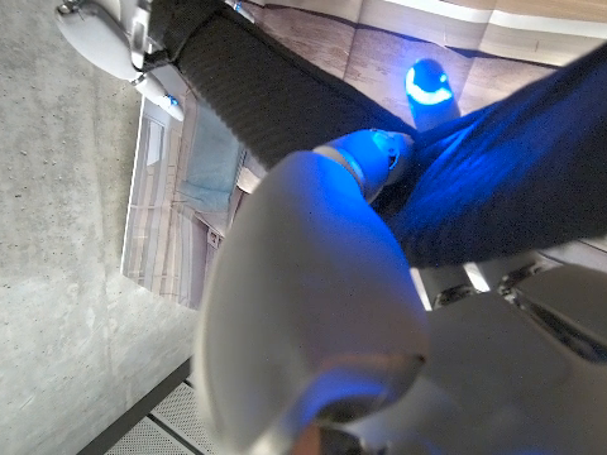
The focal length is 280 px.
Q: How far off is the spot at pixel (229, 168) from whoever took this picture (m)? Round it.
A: 0.78 meters
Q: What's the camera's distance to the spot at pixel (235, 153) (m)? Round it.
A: 0.76 meters
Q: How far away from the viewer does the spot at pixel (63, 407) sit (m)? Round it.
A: 1.05 meters
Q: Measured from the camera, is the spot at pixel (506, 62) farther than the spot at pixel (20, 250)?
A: no
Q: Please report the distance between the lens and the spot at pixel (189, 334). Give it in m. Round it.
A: 1.54 meters
